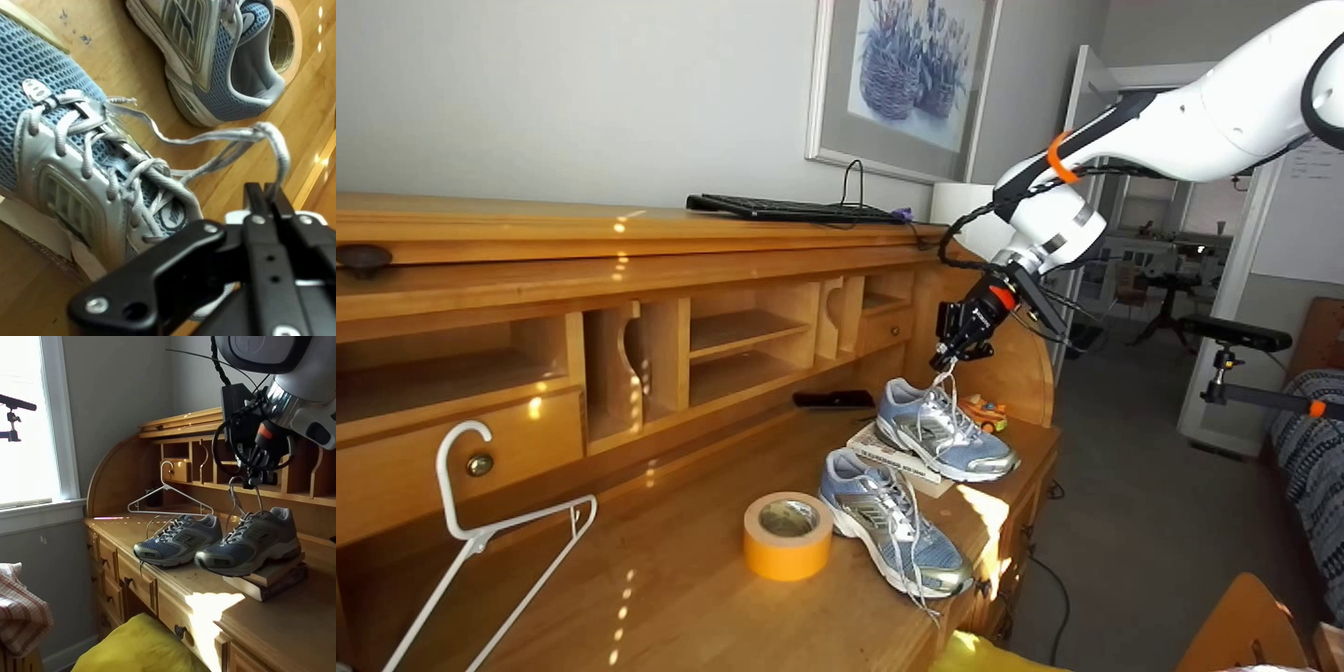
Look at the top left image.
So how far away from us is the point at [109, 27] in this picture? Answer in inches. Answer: 13.3in
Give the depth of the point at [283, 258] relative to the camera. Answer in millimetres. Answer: 94mm
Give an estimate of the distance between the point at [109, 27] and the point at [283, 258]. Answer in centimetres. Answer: 30.5cm
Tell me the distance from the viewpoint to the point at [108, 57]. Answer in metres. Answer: 0.340m
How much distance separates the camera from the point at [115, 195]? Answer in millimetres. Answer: 184mm
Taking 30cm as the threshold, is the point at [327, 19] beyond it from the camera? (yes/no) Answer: Yes
